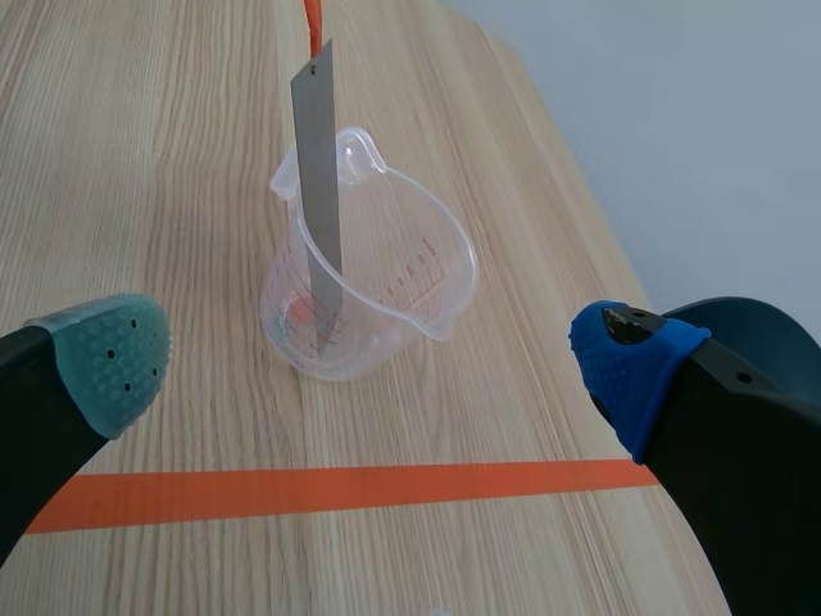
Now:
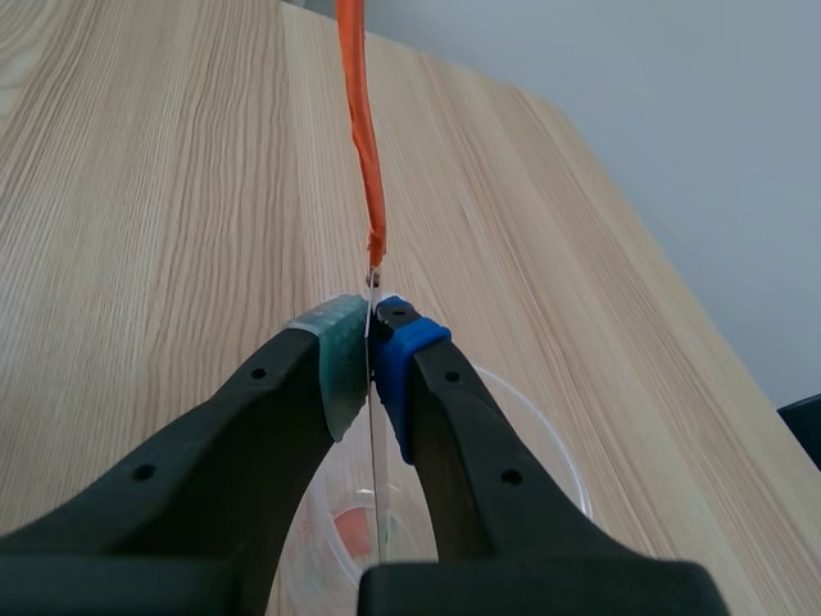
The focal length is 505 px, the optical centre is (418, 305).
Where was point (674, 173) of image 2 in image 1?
[612, 128]
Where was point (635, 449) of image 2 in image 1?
[533, 307]
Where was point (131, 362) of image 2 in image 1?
[143, 167]
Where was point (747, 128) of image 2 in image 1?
[676, 92]
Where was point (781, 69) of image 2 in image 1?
[709, 41]
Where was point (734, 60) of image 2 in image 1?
[672, 28]
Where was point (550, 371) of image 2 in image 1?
[474, 242]
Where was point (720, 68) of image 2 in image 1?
[660, 33]
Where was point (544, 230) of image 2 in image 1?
[485, 143]
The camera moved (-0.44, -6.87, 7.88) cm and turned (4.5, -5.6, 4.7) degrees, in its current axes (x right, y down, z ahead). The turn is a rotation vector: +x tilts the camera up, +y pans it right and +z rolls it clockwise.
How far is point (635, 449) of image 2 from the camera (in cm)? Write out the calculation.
Same point in image 1: (533, 307)
Lens distortion: small
Without the rotation = (533, 307) rotated by (-4.5, 5.6, -4.7) degrees = (588, 336)
Disparity in y = 336 - 449 = -113 px
Pixels from centre = 336 - 305 = 31 px
Depth = (focal length * move down - pixels from centre * move ahead) / disparity = (505 * (-6.87) - 31 * 7.88) / (-113) = (-3469.35 - 244.28) / (-113) = -3713.63 / (-113) = 32.9 cm
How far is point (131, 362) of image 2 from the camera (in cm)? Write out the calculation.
Same point in image 1: (143, 167)
Lens distortion: small
Without the rotation = (143, 167) rotated by (-4.5, 5.6, -4.7) degrees = (200, 234)
Disparity in y = 234 - 362 = -128 px
Pixels from centre = 234 - 305 = -71 px
Depth = (focal length * move down - pixels from centre * move ahead) / disparity = (505 * (-6.87) - (-71) * 7.88) / (-128) = (-3469.35 - (-559.48)) / (-128) = -2909.87 / (-128) = 22.7 cm
